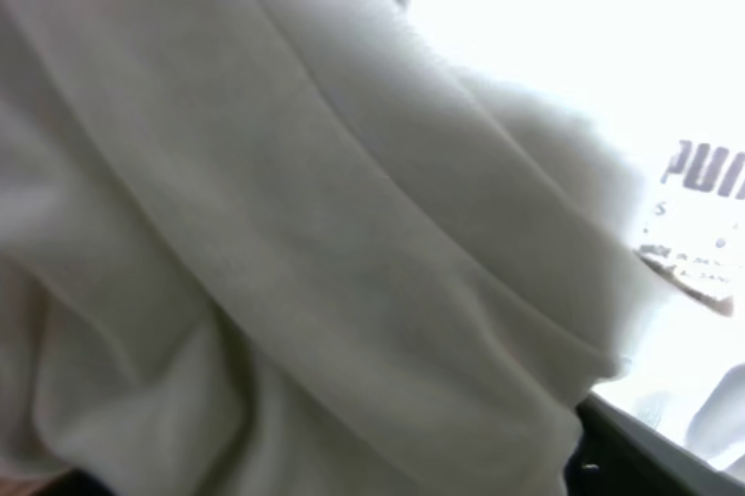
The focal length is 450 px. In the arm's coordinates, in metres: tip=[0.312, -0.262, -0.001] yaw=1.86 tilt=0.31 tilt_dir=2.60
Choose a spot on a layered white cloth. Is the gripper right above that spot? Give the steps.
Layered white cloth: at (301, 295)
Spot straight below the gripper: (388, 407)
Offset right in the image ≈ -0.016 m
Offset up in the image ≈ 0.026 m
Image right, in the arm's axes = (cos(yaw), sin(yaw)) = (cos(1.86), sin(1.86)) = (-0.285, 0.958)
Image up, in the arm's axes = (-sin(yaw), cos(yaw)) = (-0.958, -0.285)
Move = offset right × image right + offset up × image up = -0.016 × (-0.285, 0.958) + 0.026 × (-0.958, -0.285) = (-0.020, -0.023) m
Goal = tip + move = (0.312, -0.262) + (-0.020, -0.023) = (0.292, -0.285) m
Distance to move = √((-0.020)² + (-0.023)²) = 0.030 m
Lined up (within 0.02 m)? 0.030 ≥ 0.02, so no
